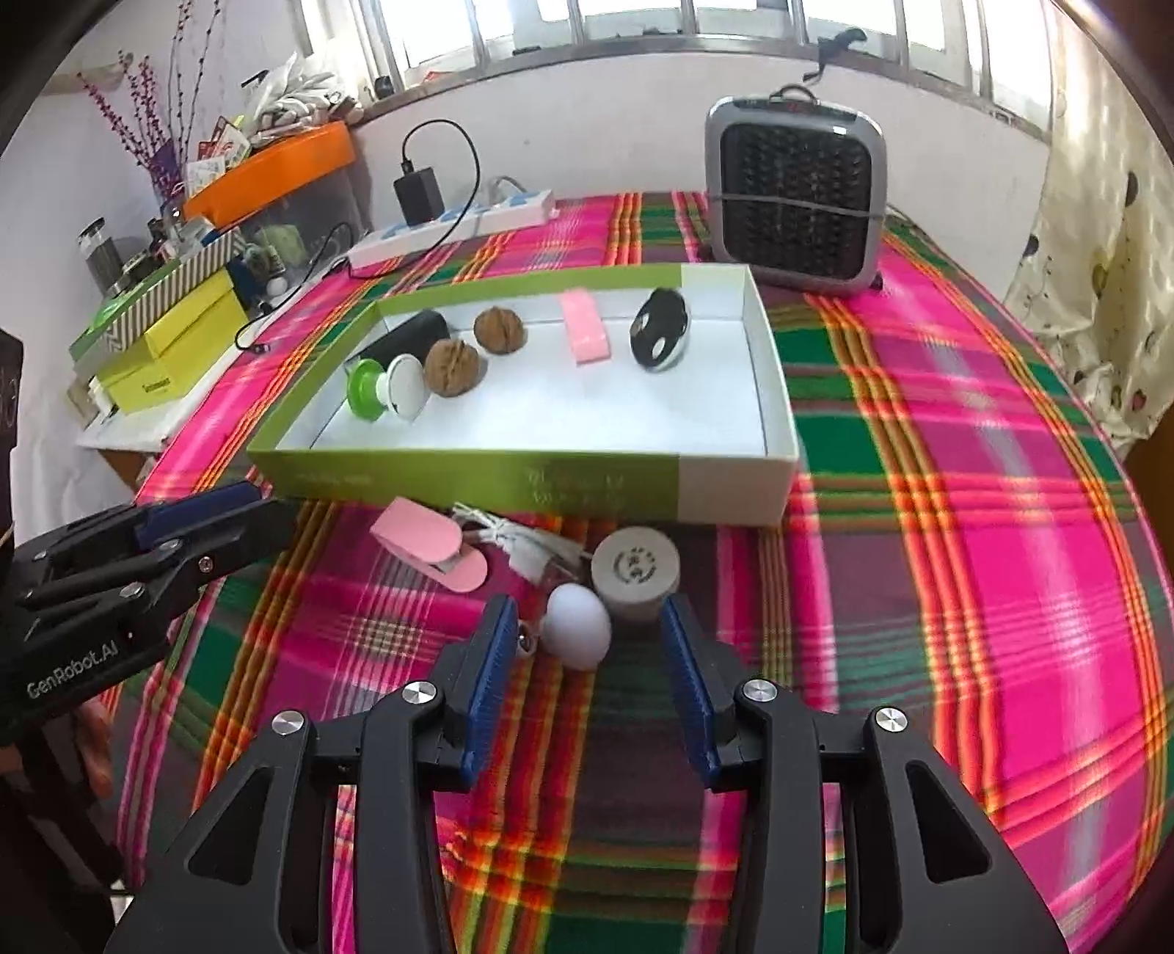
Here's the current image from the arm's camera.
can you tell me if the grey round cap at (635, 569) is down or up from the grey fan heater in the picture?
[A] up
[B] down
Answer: B
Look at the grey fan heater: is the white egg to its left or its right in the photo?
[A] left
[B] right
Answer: A
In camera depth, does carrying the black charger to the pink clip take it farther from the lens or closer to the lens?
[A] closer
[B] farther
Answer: A
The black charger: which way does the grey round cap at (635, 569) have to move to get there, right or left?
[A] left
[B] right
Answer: A
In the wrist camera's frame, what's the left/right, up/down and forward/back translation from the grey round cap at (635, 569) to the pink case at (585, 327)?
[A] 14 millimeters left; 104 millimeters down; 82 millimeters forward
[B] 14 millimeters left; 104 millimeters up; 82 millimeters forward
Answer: B
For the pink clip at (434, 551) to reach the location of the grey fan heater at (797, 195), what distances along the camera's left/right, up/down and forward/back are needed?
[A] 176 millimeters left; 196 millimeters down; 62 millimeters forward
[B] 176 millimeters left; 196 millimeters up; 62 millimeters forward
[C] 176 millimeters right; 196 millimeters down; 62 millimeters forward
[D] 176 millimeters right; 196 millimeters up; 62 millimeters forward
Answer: D
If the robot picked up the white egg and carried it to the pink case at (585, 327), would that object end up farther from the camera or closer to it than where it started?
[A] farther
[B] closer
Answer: A
